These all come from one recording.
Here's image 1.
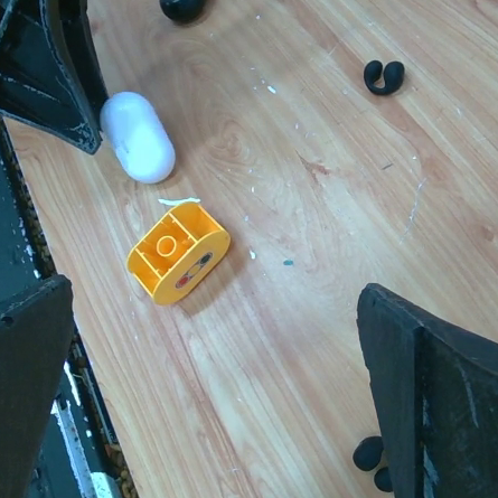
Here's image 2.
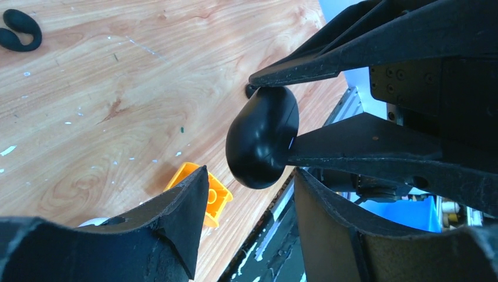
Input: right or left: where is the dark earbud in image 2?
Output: Left.
